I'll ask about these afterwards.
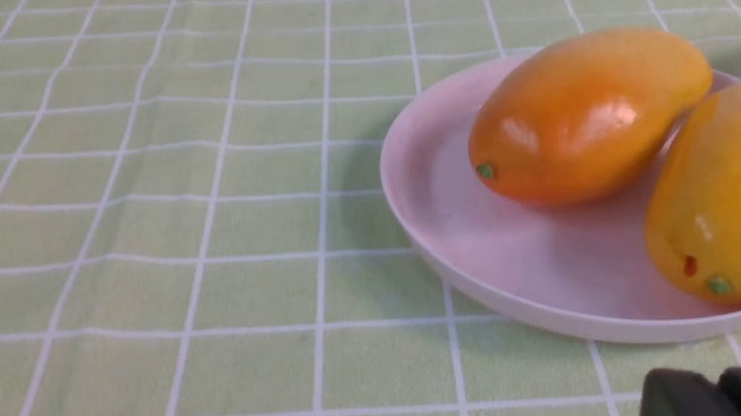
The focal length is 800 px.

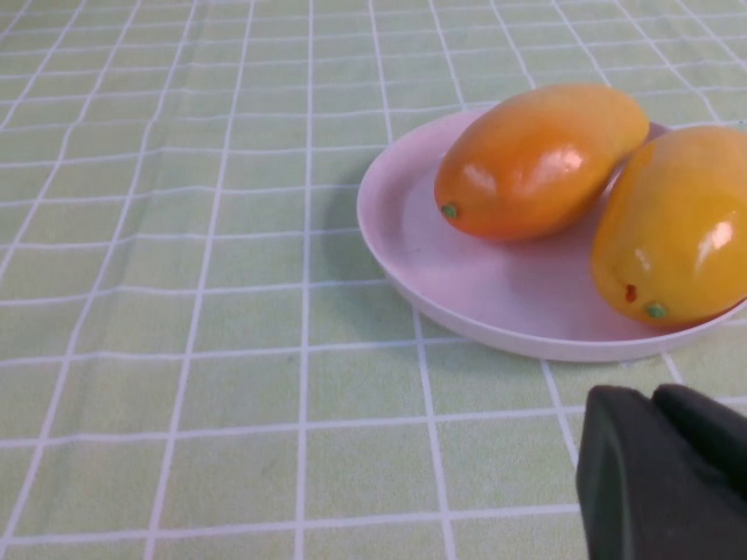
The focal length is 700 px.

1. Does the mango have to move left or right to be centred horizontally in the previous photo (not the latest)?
Left
